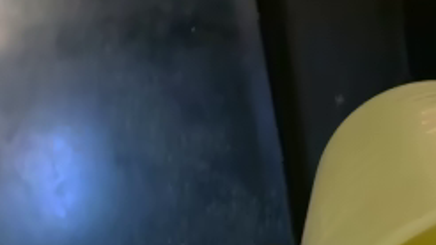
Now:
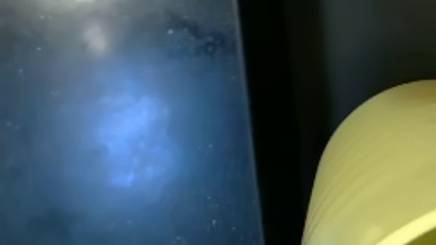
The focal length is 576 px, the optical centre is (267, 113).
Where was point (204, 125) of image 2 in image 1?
[210, 88]
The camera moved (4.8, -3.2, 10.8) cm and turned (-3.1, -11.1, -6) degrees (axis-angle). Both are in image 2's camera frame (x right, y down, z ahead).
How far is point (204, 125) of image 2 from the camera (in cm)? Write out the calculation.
Match in image 1: (210, 88)
Lens distortion: small
Without the rotation = (210, 88) rotated by (3.1, 11.1, 6) degrees = (326, 57)
Disparity in x = 326 − 204 = 122 px
Pixels from centre = 326 − 267 = 59 px
Depth = (focal length × move right − pixels from centre × move ahead) ÷ disparity = (576 × 4.8 − 59 × 10.8) ÷ 122 = (2764.8 − 637.2) ÷ 122 = 2127.6 ÷ 122 = 17.4 cm
